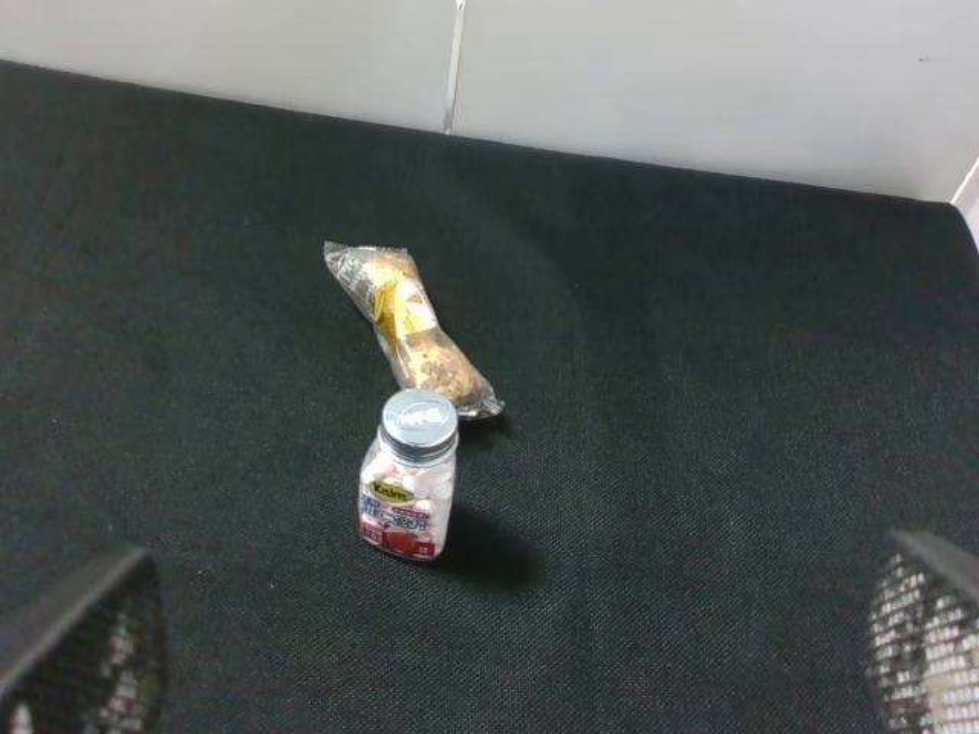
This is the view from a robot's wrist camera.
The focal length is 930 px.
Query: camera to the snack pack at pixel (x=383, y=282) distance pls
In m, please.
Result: Depth: 0.50 m.
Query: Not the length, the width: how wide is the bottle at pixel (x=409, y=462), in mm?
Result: Around 40 mm across.
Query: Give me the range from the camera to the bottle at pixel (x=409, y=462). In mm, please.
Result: Approximately 376 mm.
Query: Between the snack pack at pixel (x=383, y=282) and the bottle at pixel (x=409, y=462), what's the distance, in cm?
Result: Around 15 cm, point to point.
